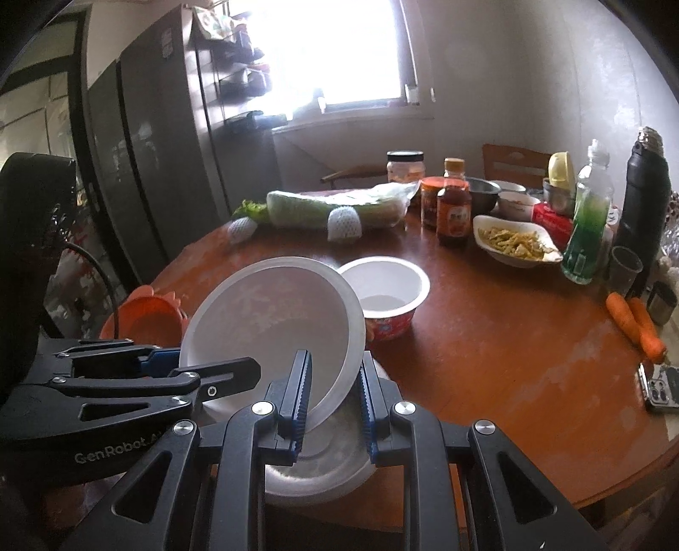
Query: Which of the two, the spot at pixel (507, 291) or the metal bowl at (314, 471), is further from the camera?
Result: The spot at pixel (507, 291)
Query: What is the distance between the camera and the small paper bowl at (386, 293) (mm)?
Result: Around 323 mm
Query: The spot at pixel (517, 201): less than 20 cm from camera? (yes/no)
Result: No
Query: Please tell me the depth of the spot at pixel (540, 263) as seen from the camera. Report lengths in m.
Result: Around 0.311 m
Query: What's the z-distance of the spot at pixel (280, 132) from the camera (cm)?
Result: Around 131.3 cm
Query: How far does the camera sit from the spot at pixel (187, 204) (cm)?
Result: Around 97.2 cm
